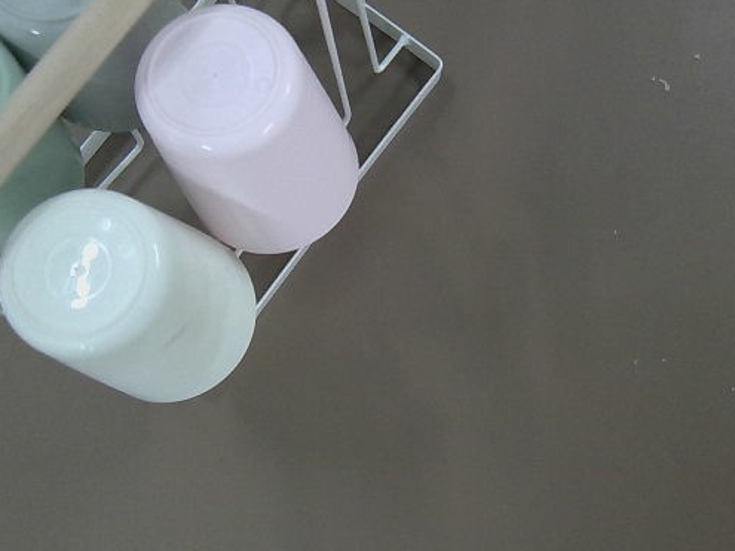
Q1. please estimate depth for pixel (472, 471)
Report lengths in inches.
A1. roughly 14.4 inches

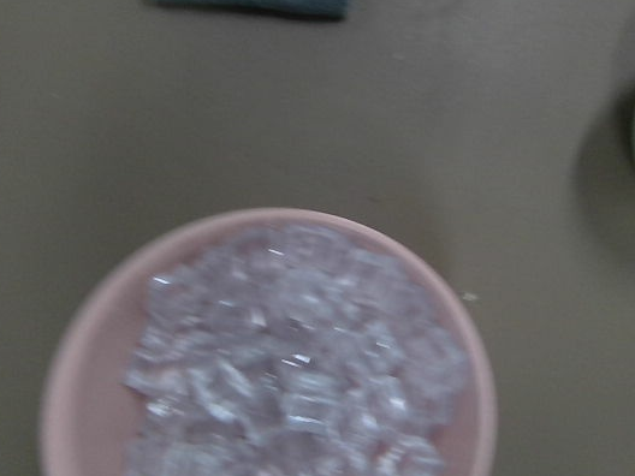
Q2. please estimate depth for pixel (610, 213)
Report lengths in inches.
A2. roughly 13.7 inches

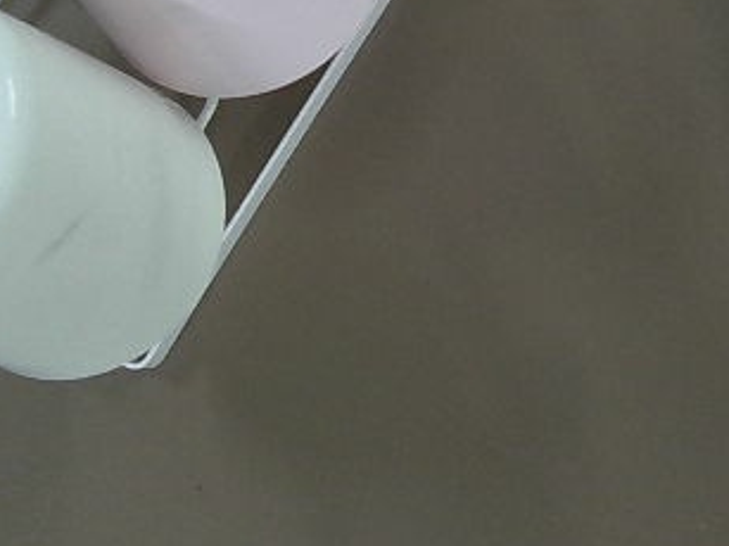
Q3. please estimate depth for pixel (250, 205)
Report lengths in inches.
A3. roughly 13.7 inches

